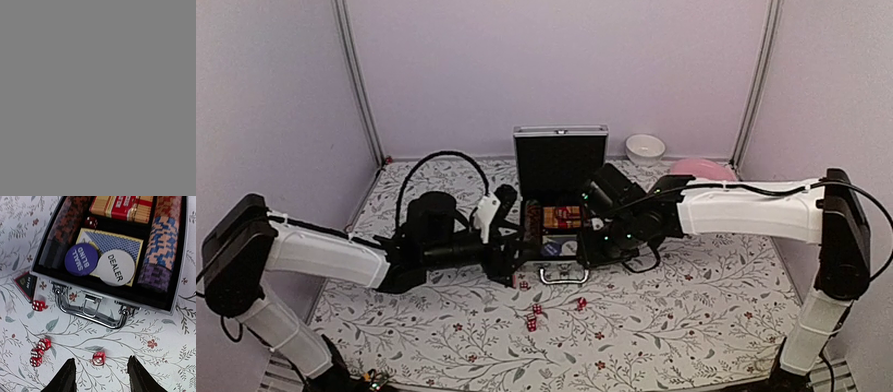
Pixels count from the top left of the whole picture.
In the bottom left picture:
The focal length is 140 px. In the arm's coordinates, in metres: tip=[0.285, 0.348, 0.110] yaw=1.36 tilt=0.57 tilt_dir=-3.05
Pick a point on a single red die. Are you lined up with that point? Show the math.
Single red die: at (99, 358)
Spot straight below the gripper: (114, 336)
Gap right in the picture ≈ -0.020 m
Gap up in the picture ≈ -0.029 m
Picture right, in the arm's axes = (cos(yaw), sin(yaw)) = (cos(1.36), sin(1.36)) = (0.209, 0.978)
Picture up, in the arm's axes = (-sin(yaw), cos(yaw)) = (-0.978, 0.209)
Move = gap right × picture right + gap up × picture up = -0.020 × (0.209, 0.978) + (-0.029) × (-0.978, 0.209) = (0.024, -0.026) m
Goal = tip + move = (0.285, 0.348) + (0.024, -0.026) = (0.309, 0.322) m
Length of the move = √(0.024² + (-0.026)²) = 0.035 m
Lined up (within 0.02 m)? 0.035 ≥ 0.02, so no
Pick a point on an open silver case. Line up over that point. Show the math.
Open silver case: at (152, 306)
Spot straight below the gripper: (114, 336)
Gap right in the picture ≈ 0.048 m
Gap up in the picture ≈ 0.042 m
Picture right, in the arm's axes = (cos(yaw), sin(yaw)) = (cos(1.36), sin(1.36)) = (0.209, 0.978)
Picture up, in the arm's axes = (-sin(yaw), cos(yaw)) = (-0.978, 0.209)
Move = gap right × picture right + gap up × picture up = 0.048 × (0.209, 0.978) + 0.042 × (-0.978, 0.209) = (-0.031, 0.056) m
Goal = tip + move = (0.285, 0.348) + (-0.031, 0.056) = (0.254, 0.404) m
Length of the move = √((-0.031)² + 0.056²) = 0.064 m
Lined up before the move (within 0.02 m)? 0.064 ≥ 0.02, so no
